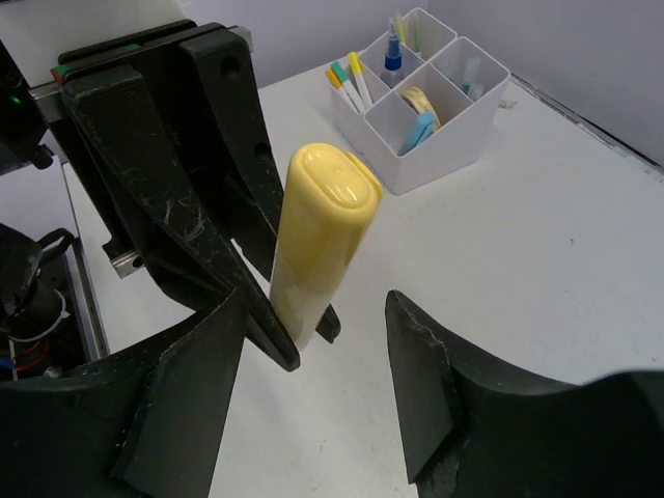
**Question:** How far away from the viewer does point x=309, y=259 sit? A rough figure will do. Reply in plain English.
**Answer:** Maybe 11 centimeters.

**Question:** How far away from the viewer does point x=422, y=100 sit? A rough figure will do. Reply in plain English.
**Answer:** Maybe 49 centimeters.

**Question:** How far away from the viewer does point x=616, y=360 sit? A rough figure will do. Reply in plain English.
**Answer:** Maybe 40 centimeters.

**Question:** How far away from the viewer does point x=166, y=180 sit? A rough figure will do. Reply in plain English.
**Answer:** Maybe 14 centimeters.

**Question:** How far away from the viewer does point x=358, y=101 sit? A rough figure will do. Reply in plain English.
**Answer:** Maybe 57 centimeters.

